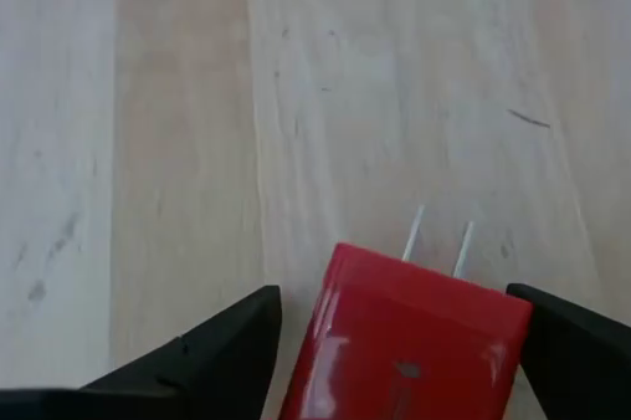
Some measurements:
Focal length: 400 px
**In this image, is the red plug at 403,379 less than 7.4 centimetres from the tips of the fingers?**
yes

